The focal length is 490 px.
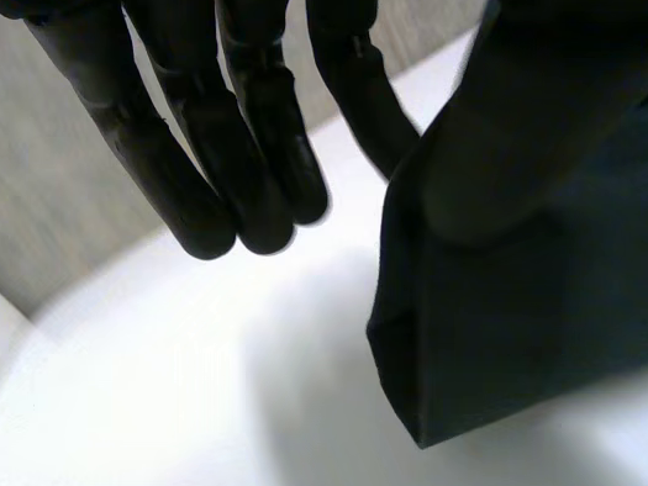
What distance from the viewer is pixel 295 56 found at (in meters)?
0.576

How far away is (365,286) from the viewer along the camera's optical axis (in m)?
0.313

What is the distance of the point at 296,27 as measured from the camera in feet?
1.857

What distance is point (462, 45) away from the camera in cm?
59.8

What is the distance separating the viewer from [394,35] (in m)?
0.598

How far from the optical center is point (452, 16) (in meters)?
0.610

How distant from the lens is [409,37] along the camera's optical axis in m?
0.604

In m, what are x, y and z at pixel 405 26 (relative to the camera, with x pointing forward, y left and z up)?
(0.598, -0.100, 0.265)

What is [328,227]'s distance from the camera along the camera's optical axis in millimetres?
396
